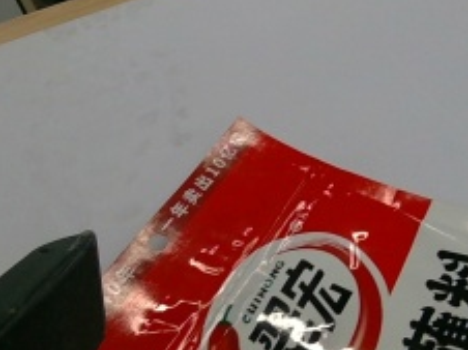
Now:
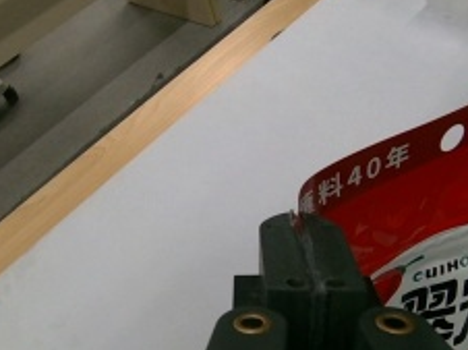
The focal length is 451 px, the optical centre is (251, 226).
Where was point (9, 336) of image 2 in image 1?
[104, 52]
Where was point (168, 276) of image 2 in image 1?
[298, 41]
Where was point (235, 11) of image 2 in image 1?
out of view
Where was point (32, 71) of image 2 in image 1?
out of view
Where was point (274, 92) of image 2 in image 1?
out of view
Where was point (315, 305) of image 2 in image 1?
on the gripper
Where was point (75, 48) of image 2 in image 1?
out of view
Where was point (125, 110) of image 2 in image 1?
hidden
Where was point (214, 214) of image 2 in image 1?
[370, 2]
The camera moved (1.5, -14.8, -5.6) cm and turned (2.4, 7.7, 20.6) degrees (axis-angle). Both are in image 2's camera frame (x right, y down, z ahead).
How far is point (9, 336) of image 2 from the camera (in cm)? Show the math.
Same point in image 1: (104, 52)
Lens distortion: small
Corrected for the turn = (104, 52) rotated by (-2.4, -7.7, -20.6) degrees = (-15, 139)
Shift in y = 139 - 336 = -197 px
Pixels from centre = 139 - 226 = -87 px
Depth = (focal length * move down - pixels from centre * move ahead) / shift = (451 * (-14.8) - (-87) * (-5.6)) / (-197) = (-6674.8 - 487.2) / (-197) = -7162 / (-197) = 36.4 cm
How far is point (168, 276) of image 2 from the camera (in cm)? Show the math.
Same point in image 1: (298, 41)
Lens distortion: small
Corrected for the turn = (298, 41) rotated by (-2.4, -7.7, -20.6) degrees = (174, 68)
Shift in y = 68 - 276 = -208 px
Pixels from centre = 68 - 226 = -158 px
Depth = (focal length * move down - pixels from centre * move ahead) / shift = (451 * (-14.8) - (-158) * (-5.6)) / (-208) = (-6674.8 - 884.8) / (-208) = -7559.6 / (-208) = 36.3 cm
